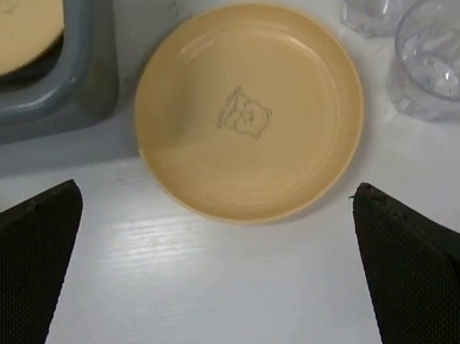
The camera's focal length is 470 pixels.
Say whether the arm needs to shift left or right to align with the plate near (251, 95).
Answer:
right
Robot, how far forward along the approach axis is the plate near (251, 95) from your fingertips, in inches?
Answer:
8.6
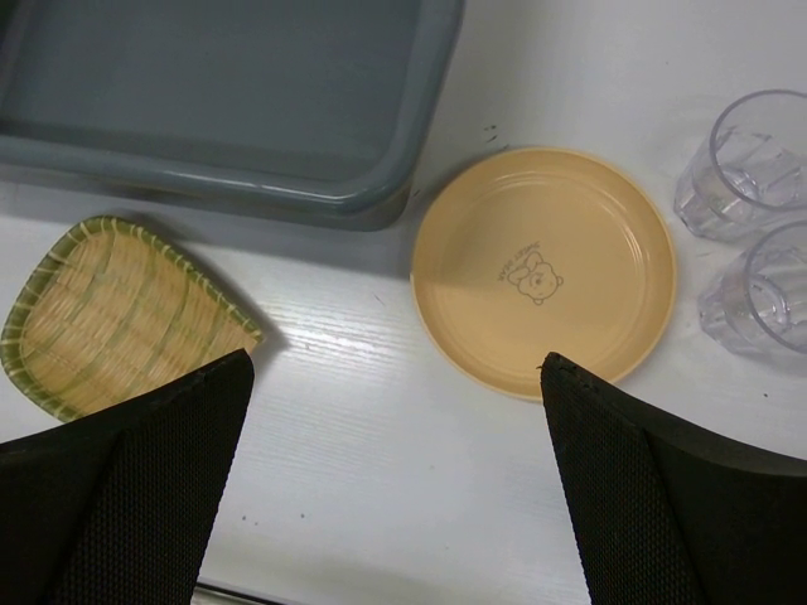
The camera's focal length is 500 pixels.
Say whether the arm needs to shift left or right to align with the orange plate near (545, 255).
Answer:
right
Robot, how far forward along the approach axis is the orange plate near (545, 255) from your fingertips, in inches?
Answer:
8.0
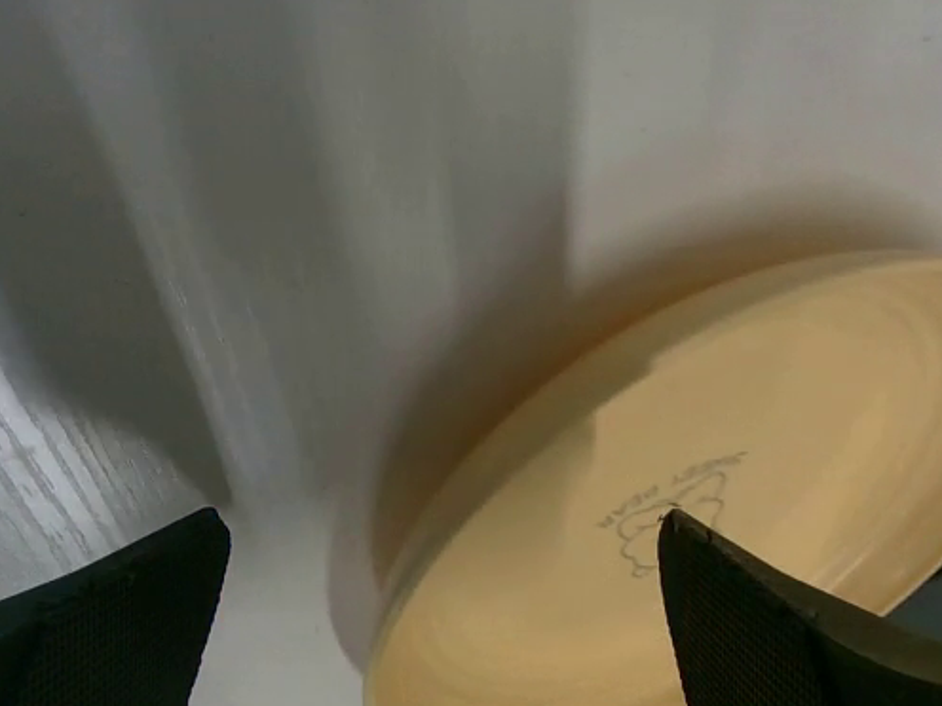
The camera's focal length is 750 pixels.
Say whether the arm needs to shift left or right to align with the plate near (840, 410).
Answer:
right
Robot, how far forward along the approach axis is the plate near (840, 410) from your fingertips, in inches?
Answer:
2.0
